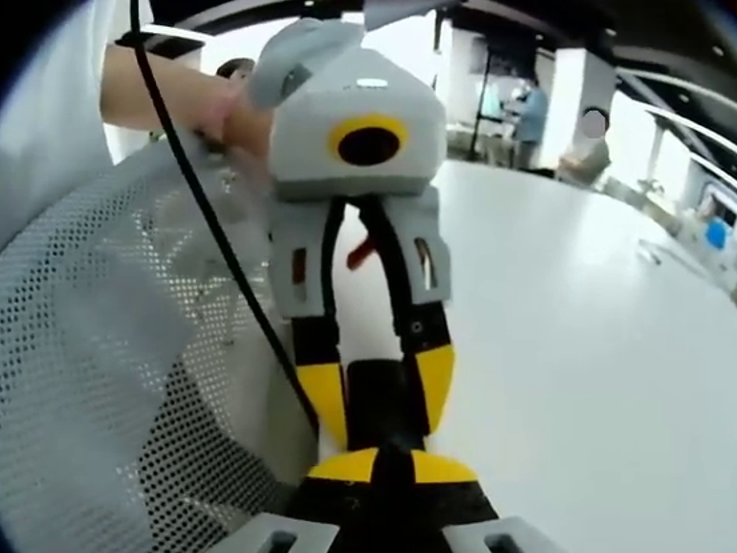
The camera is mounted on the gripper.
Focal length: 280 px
From the camera's viewpoint, is pixel [444, 324] closer in than pixel [595, 227]?
yes
From the camera's viewpoint, is the remote near [383, 387] closer in than pixel [372, 271]?
yes
From the camera's viewpoint, is pixel [603, 335] closer in than pixel [592, 232]?
yes
From the camera's viewpoint, is pixel [576, 108] closer in than pixel [604, 227]?
no
